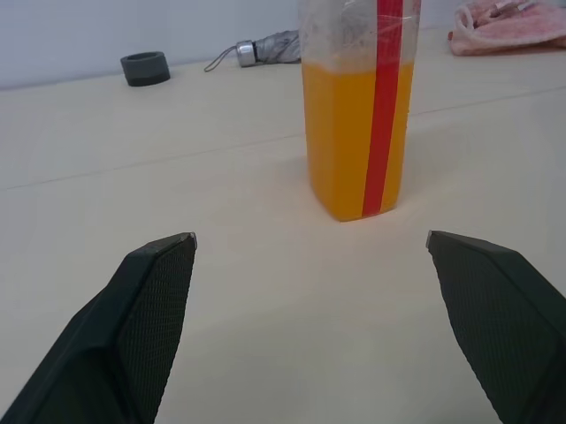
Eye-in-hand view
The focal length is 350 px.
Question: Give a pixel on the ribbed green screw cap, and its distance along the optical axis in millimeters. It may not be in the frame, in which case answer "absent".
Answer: absent

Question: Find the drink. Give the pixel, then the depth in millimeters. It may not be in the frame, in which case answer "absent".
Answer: [355, 140], 173 mm

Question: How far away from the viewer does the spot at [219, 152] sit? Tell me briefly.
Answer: Around 286 mm.

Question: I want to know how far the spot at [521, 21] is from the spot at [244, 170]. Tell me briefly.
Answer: About 448 mm apart.

